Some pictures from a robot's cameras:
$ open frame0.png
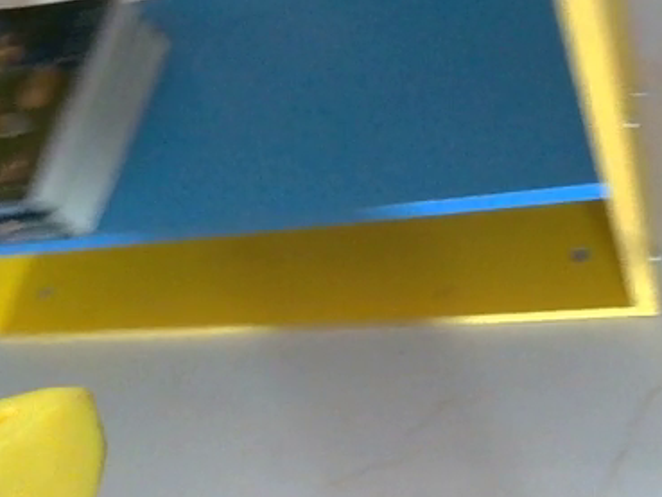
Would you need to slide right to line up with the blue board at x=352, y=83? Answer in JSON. {"result": false}
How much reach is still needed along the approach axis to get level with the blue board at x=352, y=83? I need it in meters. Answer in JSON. {"result_m": 0.275}
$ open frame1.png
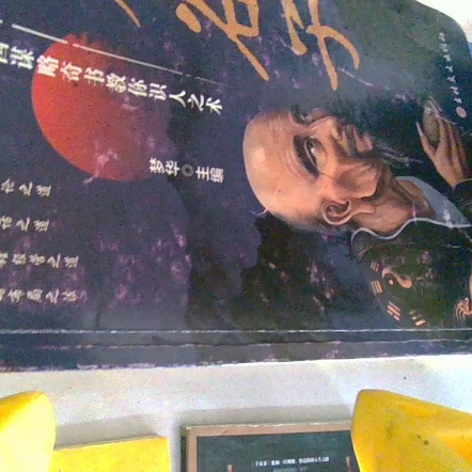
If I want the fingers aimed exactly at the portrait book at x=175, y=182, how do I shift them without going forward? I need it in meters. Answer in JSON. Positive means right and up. {"right_m": -0.007, "up_m": 0.042}
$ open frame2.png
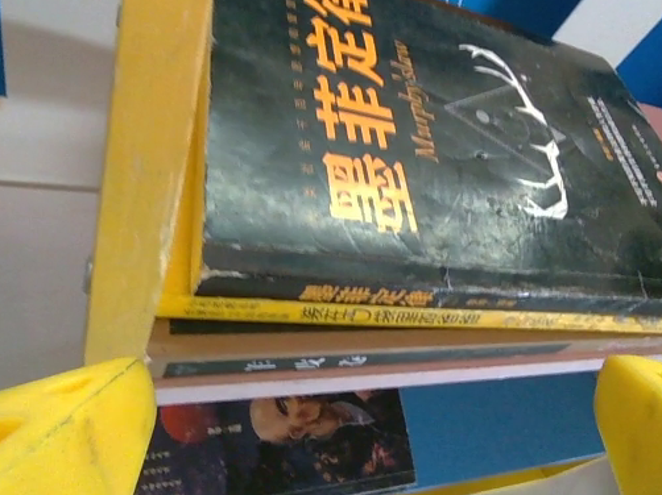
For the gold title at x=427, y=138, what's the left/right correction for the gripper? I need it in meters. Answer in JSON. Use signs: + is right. {"right_m": 0.018}
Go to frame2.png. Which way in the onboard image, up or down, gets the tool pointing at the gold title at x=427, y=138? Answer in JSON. {"result": "up"}
